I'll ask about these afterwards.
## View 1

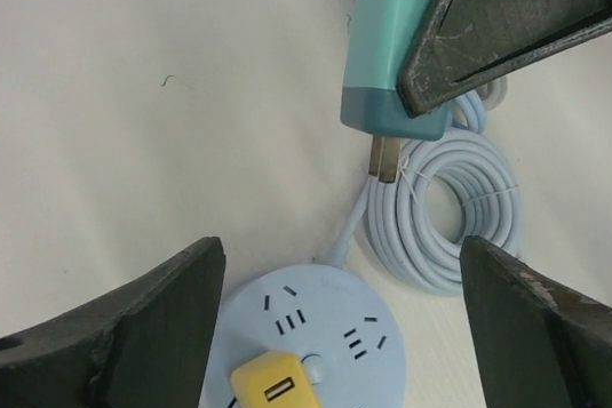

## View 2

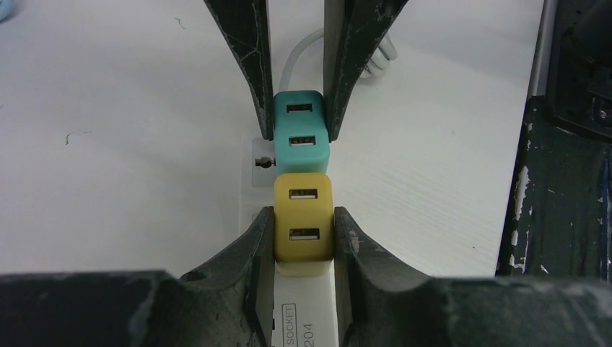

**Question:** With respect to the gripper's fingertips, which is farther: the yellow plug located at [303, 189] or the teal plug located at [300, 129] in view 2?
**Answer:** the teal plug

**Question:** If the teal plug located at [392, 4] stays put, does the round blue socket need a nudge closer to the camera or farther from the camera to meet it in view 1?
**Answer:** closer

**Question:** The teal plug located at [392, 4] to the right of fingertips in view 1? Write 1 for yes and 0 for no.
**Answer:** 1

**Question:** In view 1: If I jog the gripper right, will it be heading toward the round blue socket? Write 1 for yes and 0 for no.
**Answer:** 0

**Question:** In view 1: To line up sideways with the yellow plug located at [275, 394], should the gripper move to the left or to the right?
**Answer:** left

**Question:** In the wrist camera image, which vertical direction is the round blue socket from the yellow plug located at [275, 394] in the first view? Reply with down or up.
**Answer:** up

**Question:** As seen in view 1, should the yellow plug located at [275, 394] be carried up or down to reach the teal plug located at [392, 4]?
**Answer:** up

